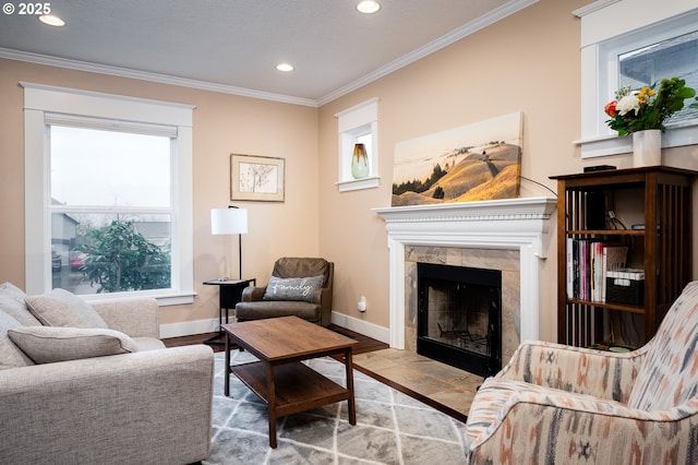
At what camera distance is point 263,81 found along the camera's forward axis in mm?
4594

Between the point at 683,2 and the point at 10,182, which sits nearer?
the point at 683,2

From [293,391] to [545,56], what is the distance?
104 inches

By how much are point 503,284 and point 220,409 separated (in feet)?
6.86

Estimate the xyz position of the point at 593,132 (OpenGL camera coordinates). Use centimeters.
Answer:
(143, 58, -254)

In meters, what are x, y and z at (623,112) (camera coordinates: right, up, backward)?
(1.42, 0.62, -2.25)

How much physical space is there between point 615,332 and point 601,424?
140cm

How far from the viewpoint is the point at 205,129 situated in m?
4.68

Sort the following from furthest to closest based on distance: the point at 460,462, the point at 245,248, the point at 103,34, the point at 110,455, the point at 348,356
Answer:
the point at 245,248
the point at 103,34
the point at 348,356
the point at 460,462
the point at 110,455

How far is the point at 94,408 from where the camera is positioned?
5.57 ft

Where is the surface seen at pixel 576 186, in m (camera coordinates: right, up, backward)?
(1.22, 0.25, -2.32)

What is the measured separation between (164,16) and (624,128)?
10.2ft

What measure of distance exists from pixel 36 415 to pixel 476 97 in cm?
324

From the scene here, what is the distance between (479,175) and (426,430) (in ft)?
5.97

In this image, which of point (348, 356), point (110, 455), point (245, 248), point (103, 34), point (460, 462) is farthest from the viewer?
point (245, 248)

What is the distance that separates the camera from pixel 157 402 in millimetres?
1814

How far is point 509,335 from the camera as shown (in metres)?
3.08

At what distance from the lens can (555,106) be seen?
9.11ft

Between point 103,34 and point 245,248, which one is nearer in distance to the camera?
point 103,34

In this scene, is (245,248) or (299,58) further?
(245,248)

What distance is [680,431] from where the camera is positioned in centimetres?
120

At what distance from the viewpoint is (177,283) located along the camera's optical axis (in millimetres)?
4586

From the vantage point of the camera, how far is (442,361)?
11.7 ft
